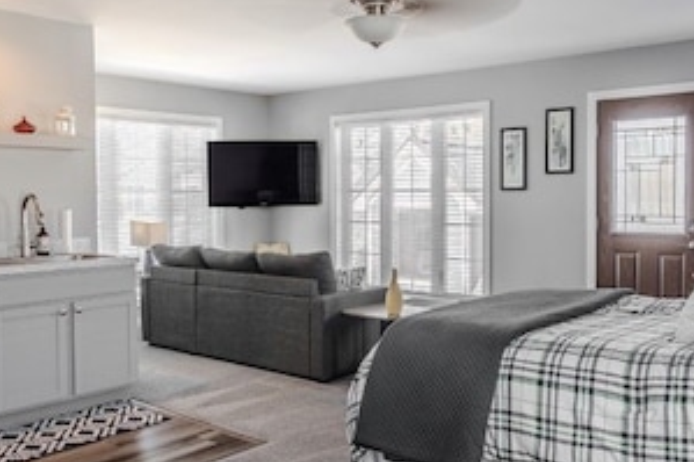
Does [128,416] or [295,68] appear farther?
[295,68]

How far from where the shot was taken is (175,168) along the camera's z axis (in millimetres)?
7799

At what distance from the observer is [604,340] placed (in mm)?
2778

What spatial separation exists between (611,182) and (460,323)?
3.92 m

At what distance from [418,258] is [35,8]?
4.30 m

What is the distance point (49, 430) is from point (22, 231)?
4.35 ft

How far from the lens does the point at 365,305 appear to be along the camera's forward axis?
5.64 meters

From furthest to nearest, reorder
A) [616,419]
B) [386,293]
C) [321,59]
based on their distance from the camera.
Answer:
1. [321,59]
2. [386,293]
3. [616,419]

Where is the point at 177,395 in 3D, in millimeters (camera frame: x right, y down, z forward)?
(-1084, 1053, 4990)

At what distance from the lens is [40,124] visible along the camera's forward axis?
4958 millimetres

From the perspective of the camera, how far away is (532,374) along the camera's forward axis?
8.88 feet

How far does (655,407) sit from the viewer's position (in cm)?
245

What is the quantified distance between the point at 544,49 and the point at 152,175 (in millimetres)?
3680

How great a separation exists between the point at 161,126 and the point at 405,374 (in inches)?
211

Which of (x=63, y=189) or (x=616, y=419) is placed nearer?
(x=616, y=419)

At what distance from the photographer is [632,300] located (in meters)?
3.79

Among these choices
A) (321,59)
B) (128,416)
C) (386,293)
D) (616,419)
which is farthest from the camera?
(321,59)

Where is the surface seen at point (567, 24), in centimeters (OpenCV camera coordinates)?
(145, -136, 553)

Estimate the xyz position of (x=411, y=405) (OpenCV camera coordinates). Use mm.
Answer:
(232, 635, 2907)

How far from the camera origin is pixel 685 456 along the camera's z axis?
2.38 metres

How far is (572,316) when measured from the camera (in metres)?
3.27

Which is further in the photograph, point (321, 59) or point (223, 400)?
point (321, 59)

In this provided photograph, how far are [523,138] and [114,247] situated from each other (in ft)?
12.3
